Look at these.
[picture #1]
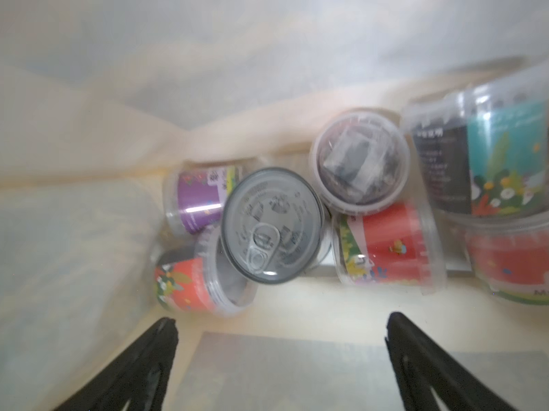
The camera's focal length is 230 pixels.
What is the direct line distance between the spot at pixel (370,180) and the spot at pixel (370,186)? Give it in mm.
4 mm
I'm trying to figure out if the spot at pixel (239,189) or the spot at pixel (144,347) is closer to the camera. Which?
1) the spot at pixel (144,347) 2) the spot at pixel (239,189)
1) the spot at pixel (144,347)
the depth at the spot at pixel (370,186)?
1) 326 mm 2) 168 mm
2) 168 mm
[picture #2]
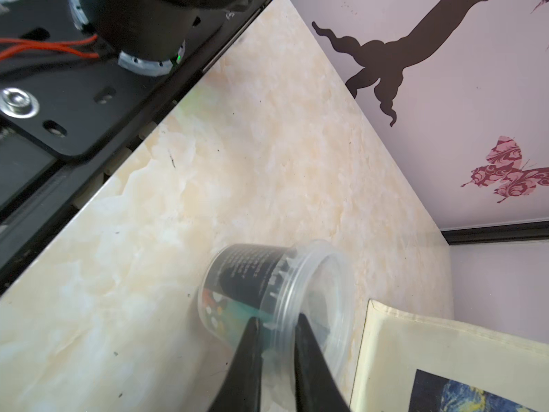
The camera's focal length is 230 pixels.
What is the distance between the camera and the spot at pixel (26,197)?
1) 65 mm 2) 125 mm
2) 125 mm
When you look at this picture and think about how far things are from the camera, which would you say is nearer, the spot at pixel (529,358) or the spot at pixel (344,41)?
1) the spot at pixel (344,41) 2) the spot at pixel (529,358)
2) the spot at pixel (529,358)
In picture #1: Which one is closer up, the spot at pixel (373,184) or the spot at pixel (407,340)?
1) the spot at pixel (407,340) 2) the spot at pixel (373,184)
1) the spot at pixel (407,340)
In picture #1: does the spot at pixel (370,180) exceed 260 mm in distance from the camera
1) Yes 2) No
2) No
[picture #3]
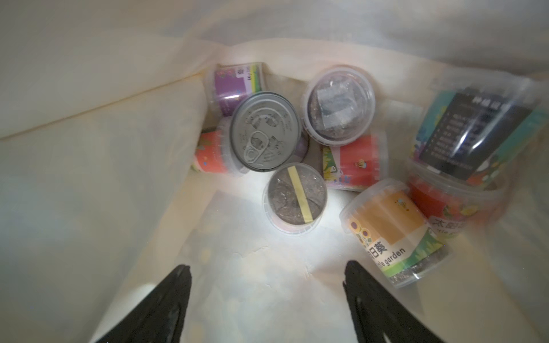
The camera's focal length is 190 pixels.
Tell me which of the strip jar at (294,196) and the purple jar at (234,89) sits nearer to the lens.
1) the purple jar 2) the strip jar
2) the strip jar
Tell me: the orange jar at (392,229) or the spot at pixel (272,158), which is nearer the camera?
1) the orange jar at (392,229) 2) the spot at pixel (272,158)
1) the orange jar at (392,229)
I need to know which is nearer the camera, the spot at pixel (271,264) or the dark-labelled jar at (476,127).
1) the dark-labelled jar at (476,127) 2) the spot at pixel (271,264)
1) the dark-labelled jar at (476,127)
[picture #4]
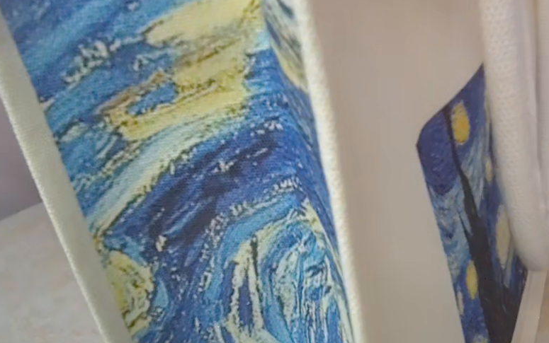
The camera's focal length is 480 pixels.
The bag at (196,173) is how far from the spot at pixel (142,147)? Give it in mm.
20 mm
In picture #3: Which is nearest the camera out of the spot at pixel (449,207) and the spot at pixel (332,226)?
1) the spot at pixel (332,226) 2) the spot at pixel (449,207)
2) the spot at pixel (449,207)
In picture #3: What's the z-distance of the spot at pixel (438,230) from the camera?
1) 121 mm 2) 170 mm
2) 170 mm
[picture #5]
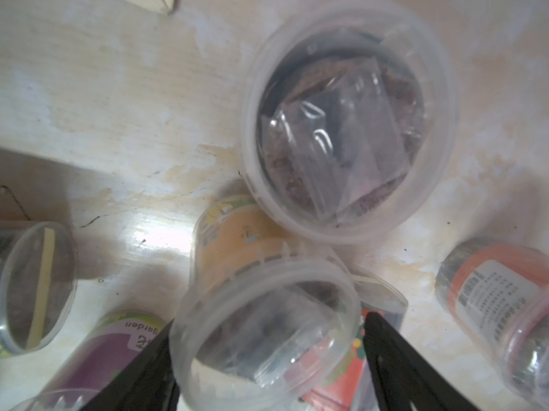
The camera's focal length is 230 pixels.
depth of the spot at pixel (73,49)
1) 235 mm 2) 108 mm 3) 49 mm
2) 108 mm
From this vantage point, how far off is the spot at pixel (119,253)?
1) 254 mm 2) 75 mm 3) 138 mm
3) 138 mm
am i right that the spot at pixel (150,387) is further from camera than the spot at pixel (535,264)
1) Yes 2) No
2) No
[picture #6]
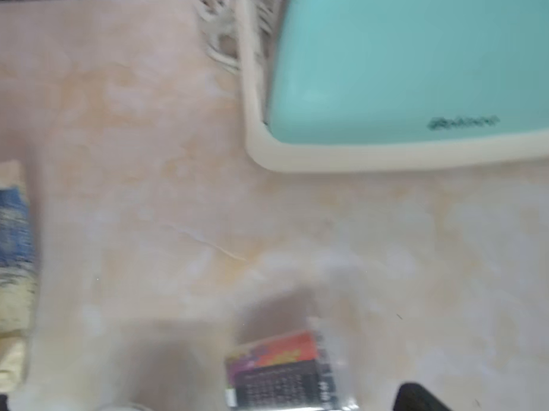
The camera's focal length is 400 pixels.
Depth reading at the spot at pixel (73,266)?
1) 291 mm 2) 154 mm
1) 291 mm
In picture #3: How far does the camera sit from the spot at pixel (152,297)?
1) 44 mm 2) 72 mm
2) 72 mm
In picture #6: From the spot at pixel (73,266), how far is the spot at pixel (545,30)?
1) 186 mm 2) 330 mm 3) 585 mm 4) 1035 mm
2) 330 mm
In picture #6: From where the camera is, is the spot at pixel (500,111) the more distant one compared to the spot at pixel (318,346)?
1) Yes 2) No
1) Yes
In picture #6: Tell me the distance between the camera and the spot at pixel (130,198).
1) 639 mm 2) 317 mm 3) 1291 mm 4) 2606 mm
2) 317 mm
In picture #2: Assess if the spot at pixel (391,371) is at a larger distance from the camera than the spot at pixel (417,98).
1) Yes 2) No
2) No
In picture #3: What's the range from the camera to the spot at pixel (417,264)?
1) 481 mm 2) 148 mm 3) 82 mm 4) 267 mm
2) 148 mm
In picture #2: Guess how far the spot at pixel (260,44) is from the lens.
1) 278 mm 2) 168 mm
1) 278 mm
